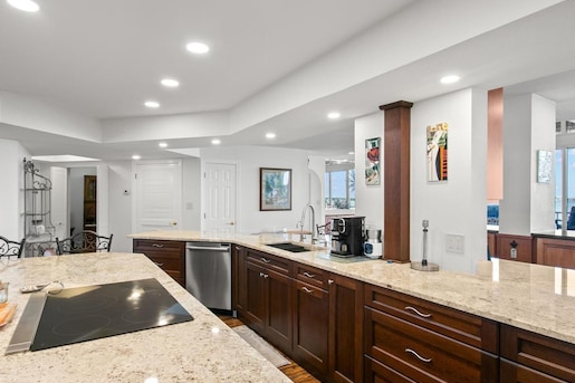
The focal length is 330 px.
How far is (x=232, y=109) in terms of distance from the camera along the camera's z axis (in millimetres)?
4057

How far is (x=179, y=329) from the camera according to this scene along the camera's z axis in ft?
4.08

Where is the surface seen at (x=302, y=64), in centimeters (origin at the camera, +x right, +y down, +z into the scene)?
(11, -102, 270)

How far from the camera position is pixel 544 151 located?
3713 mm

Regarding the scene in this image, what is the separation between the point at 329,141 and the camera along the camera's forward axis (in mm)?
5921

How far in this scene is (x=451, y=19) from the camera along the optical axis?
5.62 feet

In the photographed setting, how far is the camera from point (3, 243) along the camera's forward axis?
403 centimetres

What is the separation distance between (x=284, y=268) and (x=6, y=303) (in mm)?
1986

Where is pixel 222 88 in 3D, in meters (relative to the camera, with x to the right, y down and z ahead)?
(-0.65, -1.02, 3.31)

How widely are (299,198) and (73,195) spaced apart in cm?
586

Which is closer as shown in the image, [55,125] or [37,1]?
[37,1]

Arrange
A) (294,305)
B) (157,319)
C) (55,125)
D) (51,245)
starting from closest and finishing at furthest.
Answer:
(157,319) → (294,305) → (55,125) → (51,245)

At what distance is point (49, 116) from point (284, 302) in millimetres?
3346

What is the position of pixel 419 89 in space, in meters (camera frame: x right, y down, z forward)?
(0.92, -0.71, 2.41)

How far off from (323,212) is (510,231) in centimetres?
435

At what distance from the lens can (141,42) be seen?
2295mm

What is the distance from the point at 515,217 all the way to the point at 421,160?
183cm

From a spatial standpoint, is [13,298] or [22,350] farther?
[13,298]

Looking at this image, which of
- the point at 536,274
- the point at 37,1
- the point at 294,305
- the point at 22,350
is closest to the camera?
the point at 22,350

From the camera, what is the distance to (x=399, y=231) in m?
2.71

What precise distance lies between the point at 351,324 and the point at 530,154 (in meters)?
2.79

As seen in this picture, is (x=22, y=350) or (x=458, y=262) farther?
(x=458, y=262)

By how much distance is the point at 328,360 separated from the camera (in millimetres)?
2439
